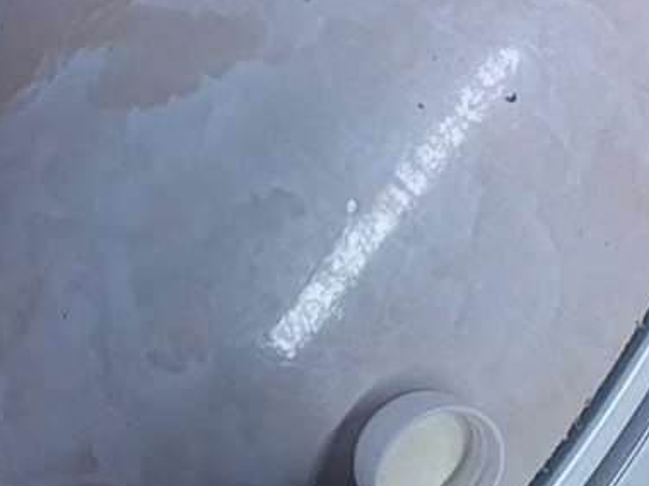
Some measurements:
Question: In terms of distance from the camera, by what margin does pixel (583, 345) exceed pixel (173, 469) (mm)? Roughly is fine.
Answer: 23mm.

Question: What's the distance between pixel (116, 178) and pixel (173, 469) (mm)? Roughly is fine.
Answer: 50mm.

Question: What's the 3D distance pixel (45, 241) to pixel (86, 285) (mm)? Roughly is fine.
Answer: 10mm.

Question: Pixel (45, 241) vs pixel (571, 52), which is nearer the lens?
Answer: Pixel (45, 241).

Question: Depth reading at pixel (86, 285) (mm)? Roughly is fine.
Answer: 89mm.

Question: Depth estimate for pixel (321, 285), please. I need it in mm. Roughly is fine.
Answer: 101mm.

